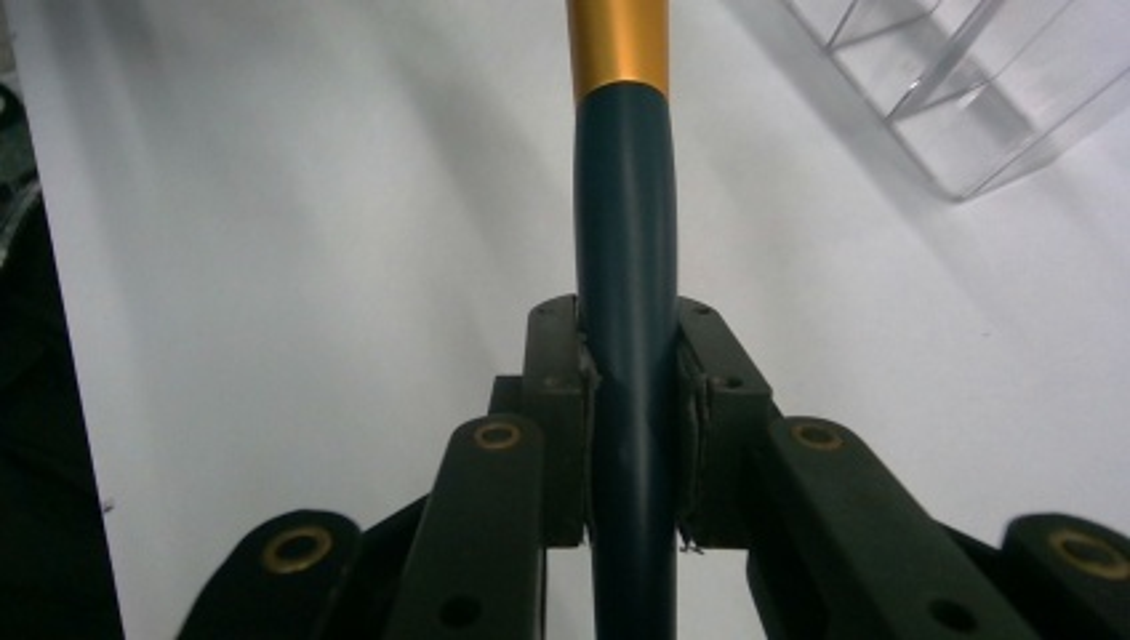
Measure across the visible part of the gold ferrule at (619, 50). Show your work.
Physical size ≈ 1.6 cm
Edges: (571, 50), (667, 50)
Size in the image = 667 - 571 = 96 px
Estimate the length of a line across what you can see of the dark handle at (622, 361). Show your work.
Physical size ≈ 1.2 cm
Edges: (595, 361), (672, 361)
Size in the image = 672 - 595 = 77 px
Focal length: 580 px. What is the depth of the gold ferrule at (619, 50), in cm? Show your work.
Distance = focal length × physical size / size in the image = 580 × 1.6 / 96 = 9.7 cm
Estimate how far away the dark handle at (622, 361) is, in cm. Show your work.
Distance = focal length × physical size / size in the image = 580 × 1.2 / 77 = 9.0 cm
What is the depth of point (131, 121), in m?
0.225
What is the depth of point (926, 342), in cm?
19.9
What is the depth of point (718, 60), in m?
0.244
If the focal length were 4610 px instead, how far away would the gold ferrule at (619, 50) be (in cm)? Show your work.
Distance = focal length × physical size / size in the image = 4610 × 1.6 / 96 = 76.8 cm
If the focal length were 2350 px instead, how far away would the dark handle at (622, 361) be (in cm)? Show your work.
Distance = focal length × physical size / size in the image = 2350 × 1.2 / 77 = 36.6 cm
